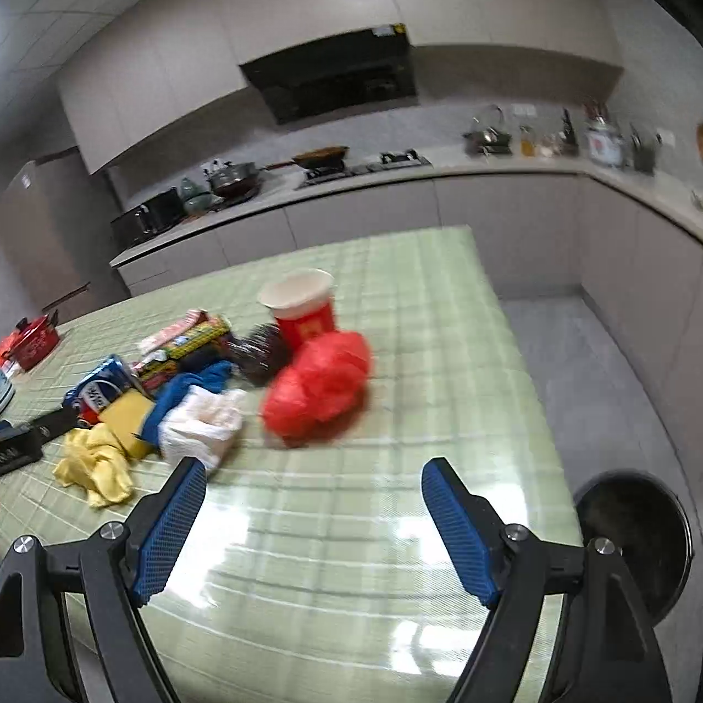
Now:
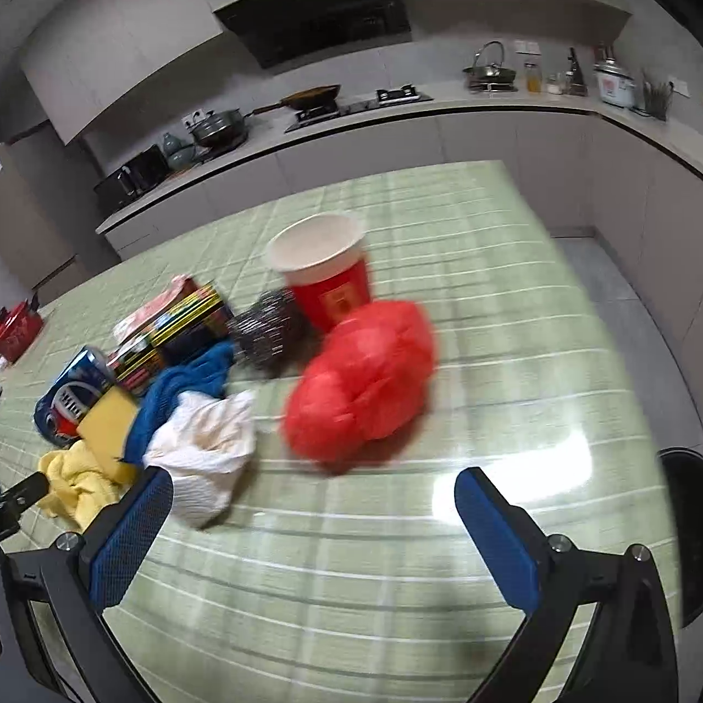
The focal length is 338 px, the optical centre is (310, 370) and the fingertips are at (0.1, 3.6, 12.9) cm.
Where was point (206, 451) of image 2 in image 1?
[207, 424]
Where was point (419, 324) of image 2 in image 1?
[359, 346]
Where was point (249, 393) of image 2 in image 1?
[240, 390]
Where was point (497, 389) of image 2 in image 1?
[419, 398]
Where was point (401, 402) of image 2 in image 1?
[341, 397]
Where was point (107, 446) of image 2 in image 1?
[125, 428]
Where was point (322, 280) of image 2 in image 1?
[299, 317]
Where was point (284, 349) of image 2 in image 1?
[269, 367]
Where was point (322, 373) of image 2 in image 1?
[290, 376]
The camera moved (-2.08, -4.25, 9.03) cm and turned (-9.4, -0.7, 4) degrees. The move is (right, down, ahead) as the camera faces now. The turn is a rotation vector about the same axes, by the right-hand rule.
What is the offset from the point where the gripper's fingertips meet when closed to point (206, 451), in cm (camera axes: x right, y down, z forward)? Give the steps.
Same point in image 1: (207, 424)
Lens distortion: small
With the camera's turn undone = (207, 424) rotated by (9.4, 0.7, -4) degrees = (215, 375)
Shift in y = 375 - 451 = -76 px
Pixels from centre = 375 - 370 = 5 px
Depth = (focal length * move down - pixels from centre * move ahead) / shift = (338 * (-4.25) - 5 * 9.03) / (-76) = (-1436.5 - 45.15) / (-76) = -1481.65 / (-76) = 19.5 cm
Right of the camera ≈ -6.4 cm
Down from the camera ≈ 4.9 cm
Offset = (right, down, depth) - fingertips = (-6.4, 4.9, 19.5) - (0.1, 3.6, 12.9) = (-6.5, 1.3, 6.6) cm
Between the fingers? no
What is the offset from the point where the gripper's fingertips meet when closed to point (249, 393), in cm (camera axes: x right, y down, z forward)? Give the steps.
Same point in image 1: (240, 390)
Lens distortion: small
With the camera's turn undone = (240, 390) rotated by (9.4, 0.7, -4) degrees = (244, 339)
Shift in y = 339 - 393 = -54 px
Pixels from centre = 339 - 370 = -31 px
Depth = (focal length * move down - pixels from centre * move ahead) / shift = (338 * (-4.25) - (-31) * 9.03) / (-54) = (-1436.5 - (-279.93)) / (-54) = -1156.57 / (-54) = 21.4 cm
Right of the camera = (x - centre x) * depth / focal length = (249 - 310) * 21.4 / 338 = -3.9 cm
Down from the camera = (y - centre y) * depth / focal length = (393 - 370) * 21.4 / 338 = 1.5 cm
Offset = (right, down, depth) - fingertips = (-3.9, 1.5, 21.4) - (0.1, 3.6, 12.9) = (-4.0, -2.1, 8.5) cm
Between the fingers? no
